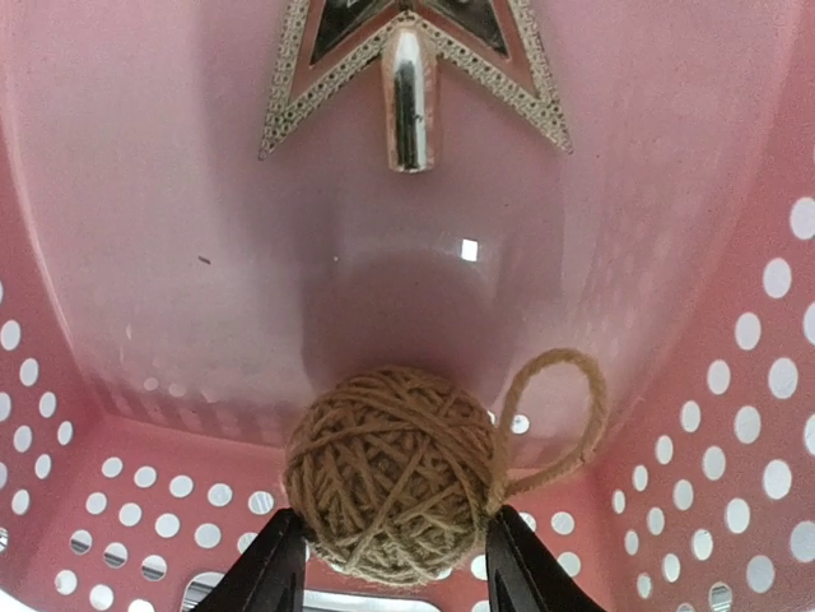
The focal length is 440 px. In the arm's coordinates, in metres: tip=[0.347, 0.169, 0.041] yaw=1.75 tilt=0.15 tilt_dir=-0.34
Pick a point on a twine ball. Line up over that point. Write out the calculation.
Twine ball: pixel (389, 490)
Spot straight below the gripper: (395, 530)
Error right in the image ≈ -0.001 m
Error up in the image ≈ 0.014 m
Image right, in the arm's axes = (cos(yaw), sin(yaw)) = (cos(1.75), sin(1.75)) = (-0.178, 0.984)
Image up, in the arm's axes = (-sin(yaw), cos(yaw)) = (-0.984, -0.178)
Move = error right × image right + error up × image up = -0.001 × (-0.178, 0.984) + 0.014 × (-0.984, -0.178) = (-0.014, -0.003) m
Goal = tip + move = (0.347, 0.169) + (-0.014, -0.003) = (0.333, 0.166) m
Distance to move = √((-0.014)² + (-0.003)²) = 0.014 m
Lined up already (within 0.02 m)? 0.014 < 0.02, so yes
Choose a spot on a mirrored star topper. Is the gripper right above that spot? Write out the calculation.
Mirrored star topper: pixel (414, 65)
Spot straight below the gripper: (395, 530)
Error right in the image ≈ 0.002 m
Error up in the image ≈ 0.091 m
Image right, in the arm's axes = (cos(yaw), sin(yaw)) = (cos(1.75), sin(1.75)) = (-0.178, 0.984)
Image up, in the arm's axes = (-sin(yaw), cos(yaw)) = (-0.984, -0.178)
Move = error right × image right + error up × image up = 0.002 × (-0.178, 0.984) + 0.091 × (-0.984, -0.178) = (-0.090, -0.014) m
Goal = tip + move = (0.347, 0.169) + (-0.090, -0.014) = (0.257, 0.155) m
Distance to move = √((-0.090)² + (-0.014)²) = 0.091 m
Lined up (within 0.02 m)? 0.091 ≥ 0.02, so no
